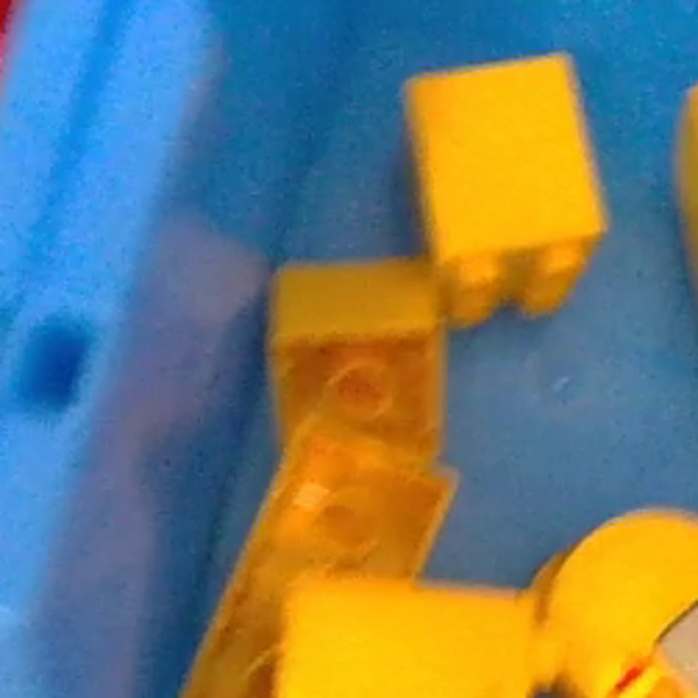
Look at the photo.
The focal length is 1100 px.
1. Which of the yellow-orange lego near 354,323 or the yellow brick near 404,679 survives longer if the picture is cropped downward from its top?
the yellow brick
2. In standard image coordinates, where y grows downward, which of the yellow brick near 404,679 or the yellow-orange lego near 354,323 has the smaller y value?
the yellow-orange lego
